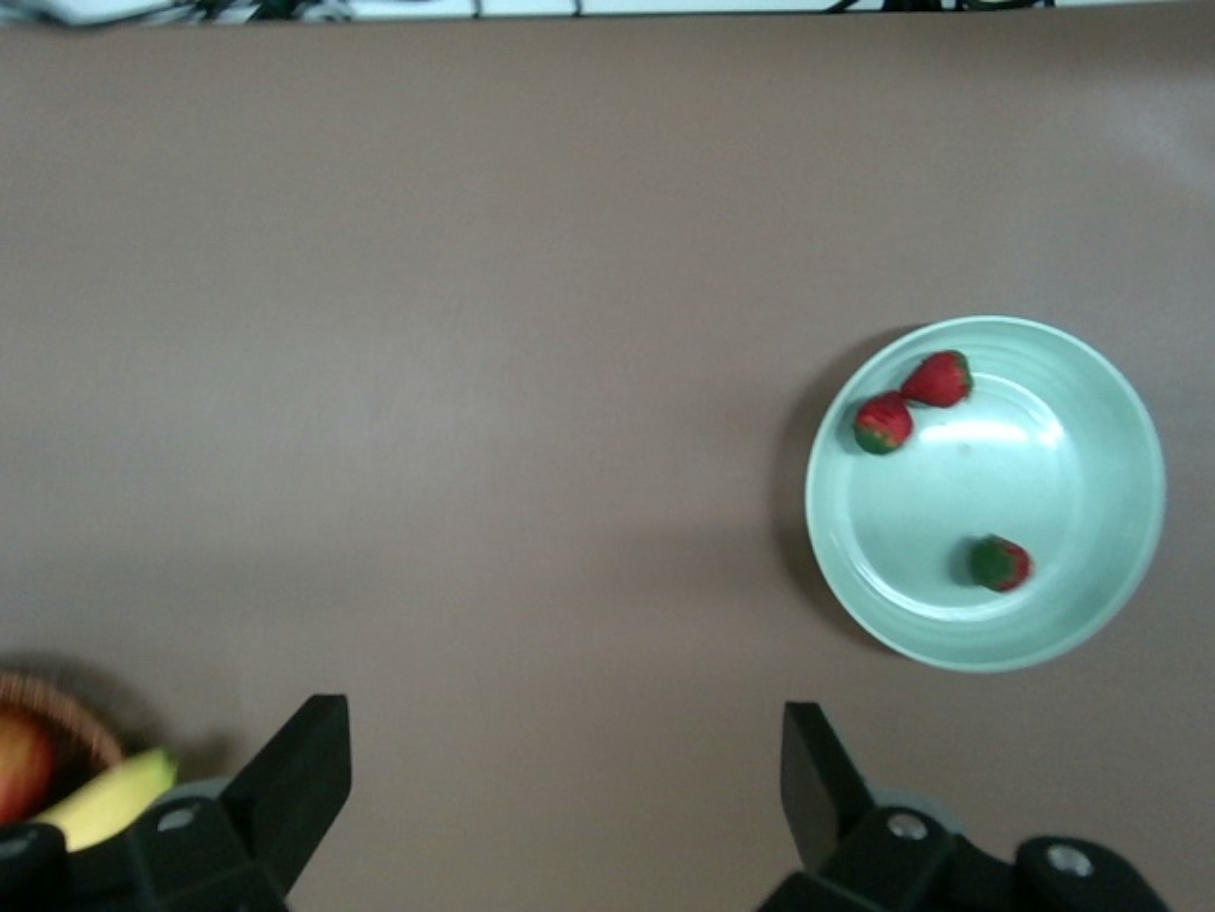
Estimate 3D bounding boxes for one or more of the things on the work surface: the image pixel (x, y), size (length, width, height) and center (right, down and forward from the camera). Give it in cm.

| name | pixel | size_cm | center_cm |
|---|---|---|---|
| light green plate | [1052, 451] | [19.4, 19.2, 2.5] | [21.3, 2.2, 41.9] |

